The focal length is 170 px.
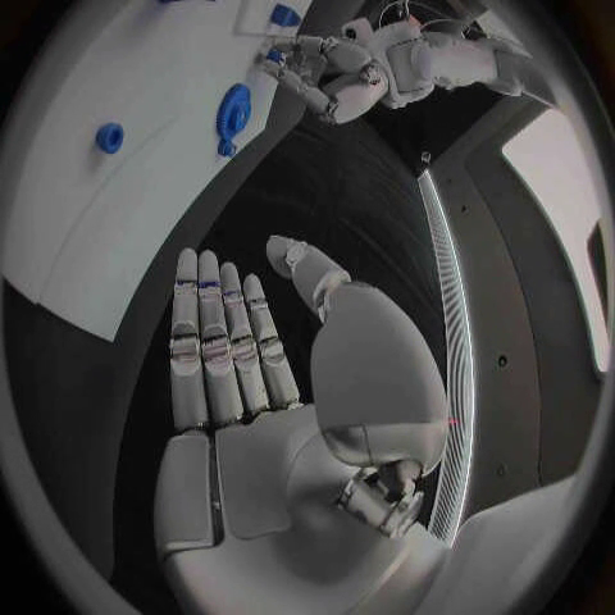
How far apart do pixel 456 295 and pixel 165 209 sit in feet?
6.77

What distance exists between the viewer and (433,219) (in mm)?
1789

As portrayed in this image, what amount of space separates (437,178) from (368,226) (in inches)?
79.87

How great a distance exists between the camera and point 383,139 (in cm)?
197.8

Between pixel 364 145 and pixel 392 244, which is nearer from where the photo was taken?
pixel 392 244

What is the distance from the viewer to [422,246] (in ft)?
4.76

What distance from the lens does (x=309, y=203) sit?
0.88 metres

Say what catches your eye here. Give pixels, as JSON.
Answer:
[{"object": "disc", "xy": [235, 108]}]

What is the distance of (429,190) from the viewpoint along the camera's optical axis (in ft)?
6.33

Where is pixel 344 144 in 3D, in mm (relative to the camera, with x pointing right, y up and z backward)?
(358, 1173, -1287)

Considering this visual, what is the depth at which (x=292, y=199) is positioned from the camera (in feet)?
2.73

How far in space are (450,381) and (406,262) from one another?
90.4 centimetres

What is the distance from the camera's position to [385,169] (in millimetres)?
1549

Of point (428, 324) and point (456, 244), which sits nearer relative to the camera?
point (428, 324)

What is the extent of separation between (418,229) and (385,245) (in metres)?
0.82

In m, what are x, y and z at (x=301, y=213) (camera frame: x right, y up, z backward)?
(-0.014, 0.375, -0.833)

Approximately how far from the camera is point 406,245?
1270mm

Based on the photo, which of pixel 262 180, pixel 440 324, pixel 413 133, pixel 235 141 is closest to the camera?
pixel 235 141
